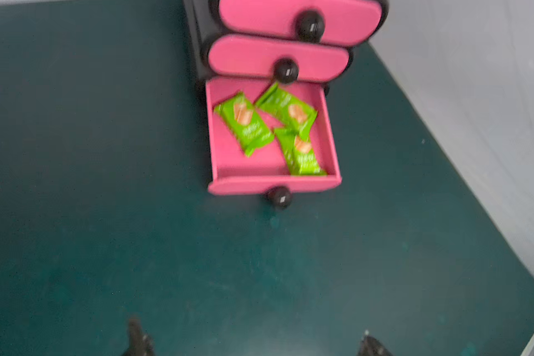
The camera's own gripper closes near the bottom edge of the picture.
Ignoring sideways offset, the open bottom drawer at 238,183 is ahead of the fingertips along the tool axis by 9.4 inches.
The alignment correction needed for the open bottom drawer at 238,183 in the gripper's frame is 0.9 inches to the left and 2.1 inches down.
